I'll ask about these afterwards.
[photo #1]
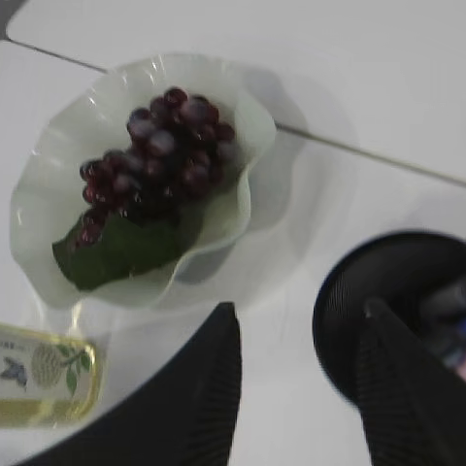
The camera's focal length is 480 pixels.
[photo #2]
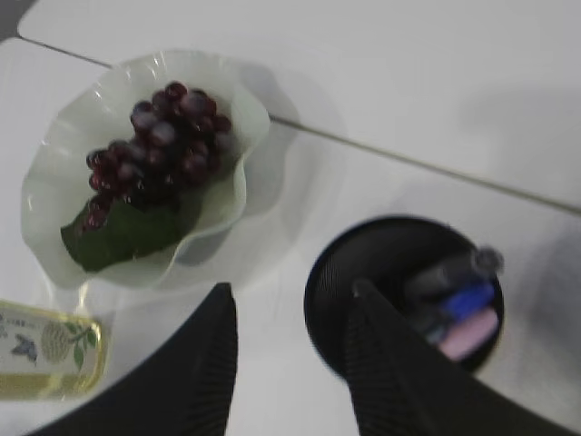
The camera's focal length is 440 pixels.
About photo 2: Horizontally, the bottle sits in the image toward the left.
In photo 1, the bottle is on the left.
